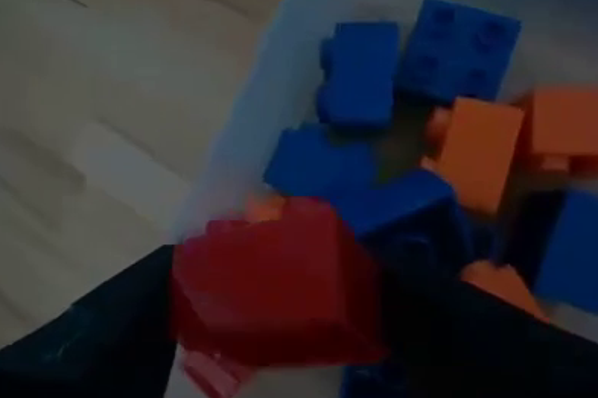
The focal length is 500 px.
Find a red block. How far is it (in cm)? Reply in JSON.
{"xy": [276, 281], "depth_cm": 8.4}
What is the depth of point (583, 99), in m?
0.14
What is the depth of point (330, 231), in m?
0.09
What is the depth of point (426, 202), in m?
0.13
